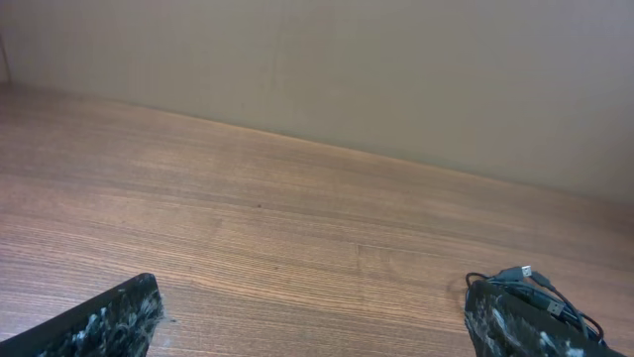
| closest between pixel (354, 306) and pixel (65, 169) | pixel (354, 306) |
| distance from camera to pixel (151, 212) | 14.2in |
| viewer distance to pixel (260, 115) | 24.4in |
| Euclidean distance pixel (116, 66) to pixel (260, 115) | 10.6in |
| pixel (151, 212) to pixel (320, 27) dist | 15.5in |
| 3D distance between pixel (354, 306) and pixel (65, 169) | 15.1in |
